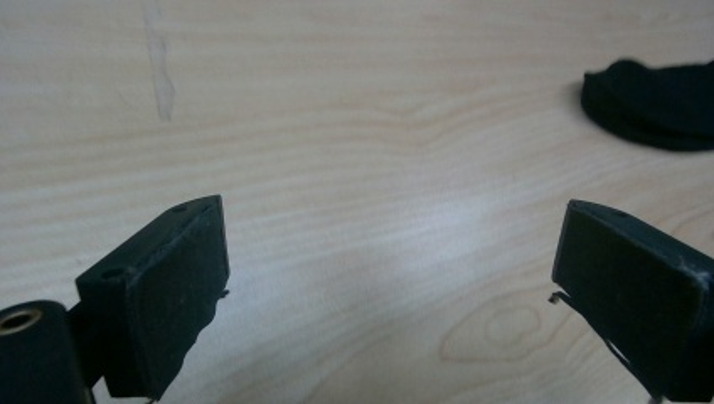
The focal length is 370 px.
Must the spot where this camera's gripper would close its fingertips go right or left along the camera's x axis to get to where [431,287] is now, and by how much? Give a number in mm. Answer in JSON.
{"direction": "right", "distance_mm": 19}

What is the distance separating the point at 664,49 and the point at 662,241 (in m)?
0.372

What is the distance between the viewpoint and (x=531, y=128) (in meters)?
0.217

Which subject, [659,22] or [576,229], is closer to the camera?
[576,229]

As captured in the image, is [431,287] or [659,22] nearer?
[431,287]

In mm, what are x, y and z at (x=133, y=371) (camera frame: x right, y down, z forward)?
(-38, 29, 62)

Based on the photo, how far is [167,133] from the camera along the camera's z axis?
0.167 m

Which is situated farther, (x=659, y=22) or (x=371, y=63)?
(x=659, y=22)

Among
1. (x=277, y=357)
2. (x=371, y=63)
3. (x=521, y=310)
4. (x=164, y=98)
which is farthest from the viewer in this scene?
(x=371, y=63)

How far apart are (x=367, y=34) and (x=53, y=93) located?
18.6cm

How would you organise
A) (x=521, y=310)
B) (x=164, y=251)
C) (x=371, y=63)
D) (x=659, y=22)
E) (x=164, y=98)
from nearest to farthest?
(x=164, y=251)
(x=521, y=310)
(x=164, y=98)
(x=371, y=63)
(x=659, y=22)

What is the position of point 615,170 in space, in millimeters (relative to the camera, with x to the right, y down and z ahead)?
(146, -18, 205)

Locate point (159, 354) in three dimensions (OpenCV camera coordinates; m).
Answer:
(-0.036, 0.028, 0.066)

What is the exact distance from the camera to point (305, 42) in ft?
0.777

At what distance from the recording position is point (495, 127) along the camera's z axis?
21.3 centimetres

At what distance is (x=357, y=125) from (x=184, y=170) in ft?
0.287

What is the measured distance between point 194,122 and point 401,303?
128mm

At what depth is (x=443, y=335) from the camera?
0.423ft

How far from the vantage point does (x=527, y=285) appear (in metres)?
0.148

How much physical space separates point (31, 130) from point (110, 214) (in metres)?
0.061

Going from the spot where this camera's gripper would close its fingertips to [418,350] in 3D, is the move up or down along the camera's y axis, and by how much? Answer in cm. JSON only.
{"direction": "down", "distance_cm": 4.3}

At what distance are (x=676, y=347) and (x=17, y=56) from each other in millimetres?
274

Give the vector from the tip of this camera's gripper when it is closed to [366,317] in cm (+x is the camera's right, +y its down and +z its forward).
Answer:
(-0.6, 3.3, 1.5)

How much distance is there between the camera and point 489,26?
30.0cm

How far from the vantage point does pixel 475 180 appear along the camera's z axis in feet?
0.594

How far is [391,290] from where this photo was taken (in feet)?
0.448

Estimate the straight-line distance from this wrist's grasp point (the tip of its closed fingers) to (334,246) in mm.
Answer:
37
